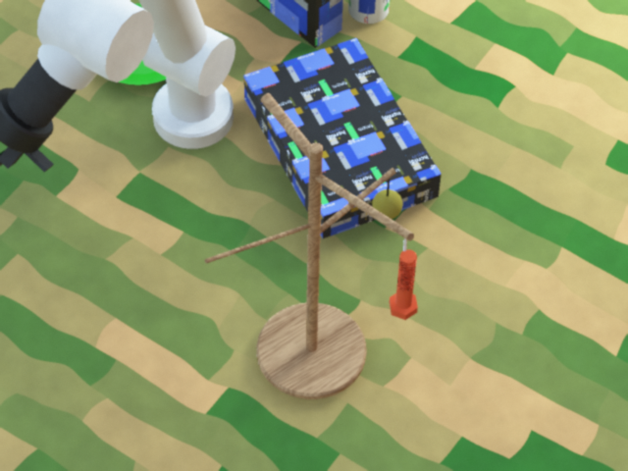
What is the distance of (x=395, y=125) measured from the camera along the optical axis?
8.290 feet

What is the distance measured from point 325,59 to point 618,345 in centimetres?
63.9

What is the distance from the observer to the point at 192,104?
252.0 centimetres

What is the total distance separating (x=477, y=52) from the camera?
105.97 inches

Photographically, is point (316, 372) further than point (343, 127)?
No

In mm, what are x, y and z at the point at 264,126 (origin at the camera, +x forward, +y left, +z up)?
(2568, 76, 168)

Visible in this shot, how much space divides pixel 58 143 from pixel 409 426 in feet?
2.350

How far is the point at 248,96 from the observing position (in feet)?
8.522

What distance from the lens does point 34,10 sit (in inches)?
107.58

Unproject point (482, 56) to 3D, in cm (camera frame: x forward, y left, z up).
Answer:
(268.7, -27.0, 28.7)

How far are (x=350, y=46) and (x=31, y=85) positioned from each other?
0.721 meters

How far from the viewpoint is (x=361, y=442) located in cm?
227.7

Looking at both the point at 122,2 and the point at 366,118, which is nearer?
the point at 122,2

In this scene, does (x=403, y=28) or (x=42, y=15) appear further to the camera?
(x=403, y=28)

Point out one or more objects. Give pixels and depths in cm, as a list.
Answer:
- ball [388,203]: 217.2 cm
- box [345,128]: 252.2 cm

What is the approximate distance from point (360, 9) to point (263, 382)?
69.1 centimetres

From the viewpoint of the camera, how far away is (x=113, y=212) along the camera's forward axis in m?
2.496

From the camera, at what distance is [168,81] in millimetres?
2508
